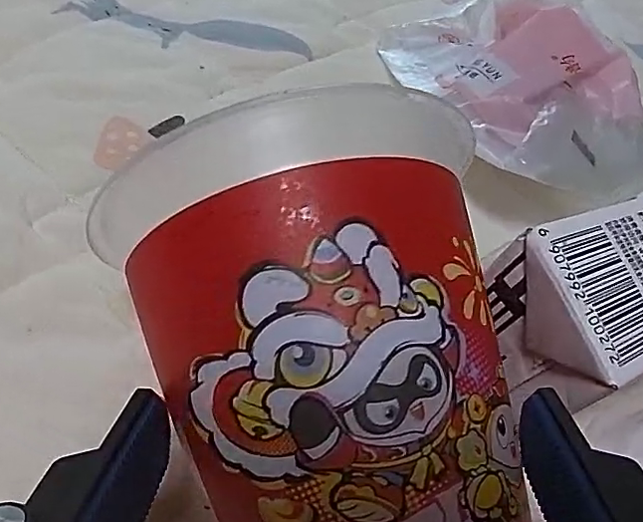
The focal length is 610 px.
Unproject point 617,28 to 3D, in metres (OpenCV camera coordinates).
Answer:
(0.196, -0.153, 0.351)

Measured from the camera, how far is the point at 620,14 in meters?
0.365

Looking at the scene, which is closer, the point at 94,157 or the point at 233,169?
the point at 233,169

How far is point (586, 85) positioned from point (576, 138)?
0.024 metres

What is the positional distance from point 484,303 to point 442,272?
1.5 centimetres

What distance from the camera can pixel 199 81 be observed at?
211 mm

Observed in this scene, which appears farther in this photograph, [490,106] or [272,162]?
[490,106]

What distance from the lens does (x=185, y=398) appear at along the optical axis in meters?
0.104

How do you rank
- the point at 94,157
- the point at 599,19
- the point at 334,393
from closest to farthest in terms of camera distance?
the point at 334,393 → the point at 94,157 → the point at 599,19

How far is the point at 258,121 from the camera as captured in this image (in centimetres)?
10.1

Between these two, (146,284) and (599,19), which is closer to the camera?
(146,284)

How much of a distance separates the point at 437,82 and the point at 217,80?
0.263 feet

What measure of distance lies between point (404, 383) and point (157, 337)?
4.5 cm

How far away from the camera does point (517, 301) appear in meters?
0.136

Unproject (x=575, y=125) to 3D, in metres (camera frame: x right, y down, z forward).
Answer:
(0.091, -0.048, 0.202)

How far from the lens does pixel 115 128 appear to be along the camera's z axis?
191 mm

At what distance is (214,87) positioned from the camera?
0.212 m

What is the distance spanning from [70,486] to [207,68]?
0.556 ft

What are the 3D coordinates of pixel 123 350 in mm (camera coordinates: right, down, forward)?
(-52, 24, 154)

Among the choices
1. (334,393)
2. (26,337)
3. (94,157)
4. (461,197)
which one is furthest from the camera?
(94,157)

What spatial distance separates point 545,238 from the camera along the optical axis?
0.126 m

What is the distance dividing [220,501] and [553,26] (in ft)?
0.662

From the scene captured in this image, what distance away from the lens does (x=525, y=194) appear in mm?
228
